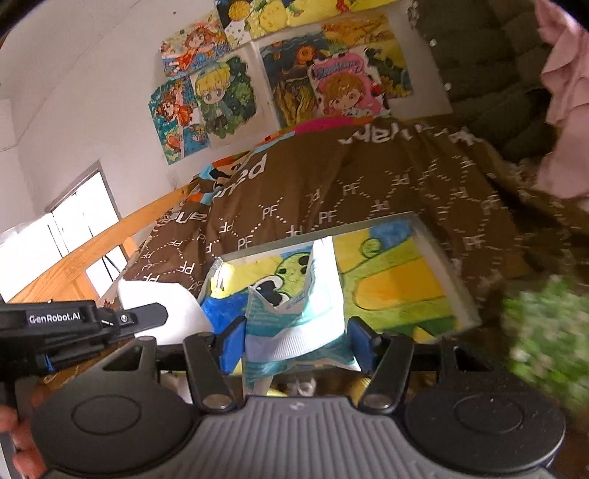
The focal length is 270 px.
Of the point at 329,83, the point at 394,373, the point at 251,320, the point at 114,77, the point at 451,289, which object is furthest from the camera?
the point at 114,77

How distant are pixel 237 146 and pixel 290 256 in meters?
0.759

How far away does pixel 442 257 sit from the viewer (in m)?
0.321

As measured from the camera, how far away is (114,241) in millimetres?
596

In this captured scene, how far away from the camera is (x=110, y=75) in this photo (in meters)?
0.932

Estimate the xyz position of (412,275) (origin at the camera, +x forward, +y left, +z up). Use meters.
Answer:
(0.355, -0.158, -0.027)

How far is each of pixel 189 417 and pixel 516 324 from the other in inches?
10.19

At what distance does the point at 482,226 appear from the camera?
0.353m

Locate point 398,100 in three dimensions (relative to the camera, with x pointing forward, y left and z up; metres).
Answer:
(0.842, -0.368, 0.576)

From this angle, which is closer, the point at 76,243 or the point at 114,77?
the point at 114,77

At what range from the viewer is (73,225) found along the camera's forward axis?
57.53 inches

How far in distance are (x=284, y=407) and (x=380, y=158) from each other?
55.1 centimetres

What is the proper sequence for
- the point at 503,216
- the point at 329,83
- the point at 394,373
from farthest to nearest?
the point at 329,83 > the point at 503,216 > the point at 394,373

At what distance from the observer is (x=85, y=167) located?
121.1cm

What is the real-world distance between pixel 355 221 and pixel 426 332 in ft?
0.823

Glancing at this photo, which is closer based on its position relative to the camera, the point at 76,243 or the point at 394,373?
the point at 394,373

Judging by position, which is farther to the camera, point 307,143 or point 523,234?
point 307,143

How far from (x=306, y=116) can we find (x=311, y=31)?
1.184ft

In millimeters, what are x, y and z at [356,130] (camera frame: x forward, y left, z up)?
(580, -136, 292)

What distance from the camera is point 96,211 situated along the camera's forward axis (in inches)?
53.54

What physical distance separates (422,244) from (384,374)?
356 mm

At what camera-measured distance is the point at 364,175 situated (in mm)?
516

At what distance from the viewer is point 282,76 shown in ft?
2.874
